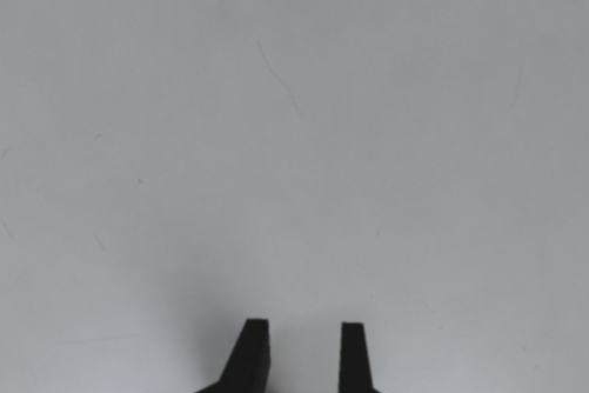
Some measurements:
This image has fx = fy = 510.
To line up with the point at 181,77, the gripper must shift left.
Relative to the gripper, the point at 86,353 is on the left.
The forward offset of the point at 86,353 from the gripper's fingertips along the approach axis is five centimetres.
